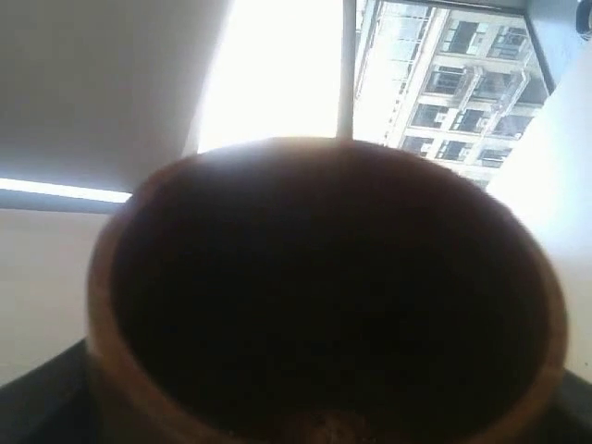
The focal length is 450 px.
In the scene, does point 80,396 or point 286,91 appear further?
point 286,91

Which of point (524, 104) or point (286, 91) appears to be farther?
point (524, 104)

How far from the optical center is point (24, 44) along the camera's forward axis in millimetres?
935

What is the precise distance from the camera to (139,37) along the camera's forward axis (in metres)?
1.12

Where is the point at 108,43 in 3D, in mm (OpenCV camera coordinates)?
(-430, -366, 1061)

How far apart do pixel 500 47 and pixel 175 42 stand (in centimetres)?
163.5

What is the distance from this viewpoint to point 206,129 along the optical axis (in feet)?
4.09

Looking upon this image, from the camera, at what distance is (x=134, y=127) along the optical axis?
108.7 cm

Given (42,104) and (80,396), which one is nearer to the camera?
(80,396)

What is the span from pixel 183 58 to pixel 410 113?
66.17 inches

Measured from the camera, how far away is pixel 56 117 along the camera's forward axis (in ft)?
3.37

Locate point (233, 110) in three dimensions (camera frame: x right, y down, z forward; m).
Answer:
(-0.188, -0.279, 1.398)

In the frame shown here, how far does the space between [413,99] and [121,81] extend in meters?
1.81

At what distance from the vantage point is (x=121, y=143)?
1.08 m

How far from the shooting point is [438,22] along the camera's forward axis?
215.7 cm

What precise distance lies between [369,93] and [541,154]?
2.12 m

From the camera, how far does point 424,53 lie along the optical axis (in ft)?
7.54

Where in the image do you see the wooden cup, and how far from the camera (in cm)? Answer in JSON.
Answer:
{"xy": [324, 296], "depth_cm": 12.0}
